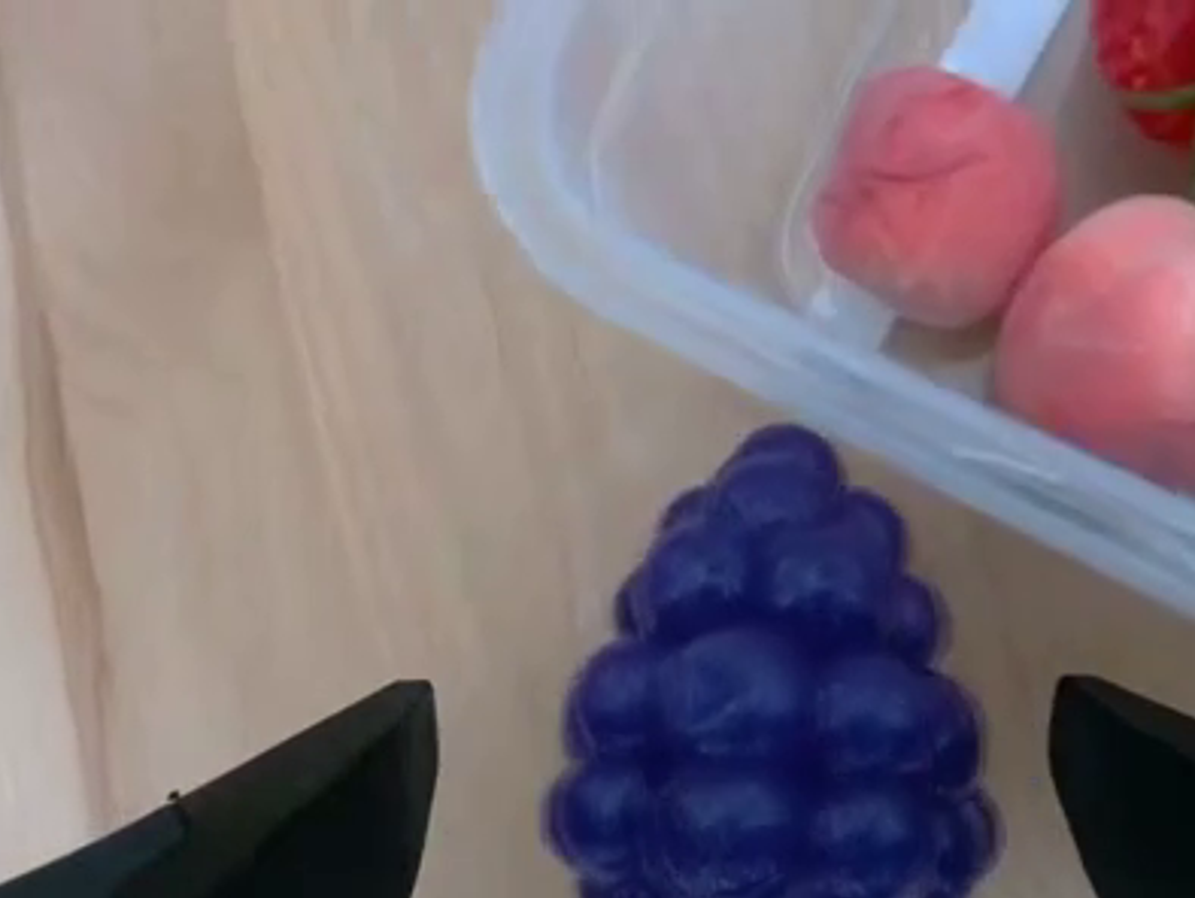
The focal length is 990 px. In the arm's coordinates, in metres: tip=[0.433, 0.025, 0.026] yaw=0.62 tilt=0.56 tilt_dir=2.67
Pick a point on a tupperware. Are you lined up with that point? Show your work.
Tupperware: at (659, 104)
Where the gripper would land: (741, 717)
Error right in the picture ≈ -0.017 m
Error up in the picture ≈ 0.093 m
Picture right, in the arm's axes = (cos(yaw), sin(yaw)) = (cos(0.62), sin(0.62)) = (0.814, 0.581)
Picture up, in the arm's axes = (-sin(yaw), cos(yaw)) = (-0.581, 0.814)
Move = error right × picture right + error up × picture up = -0.017 × (0.814, 0.581) + 0.093 × (-0.581, 0.814) = (-0.068, 0.066) m
Goal = tip + move = (0.433, 0.025) + (-0.068, 0.066) = (0.365, 0.091) m
Length of the move = √((-0.068)² + 0.066²) = 0.095 m
Lined up (within 0.02 m)? 0.095 ≥ 0.02, so no
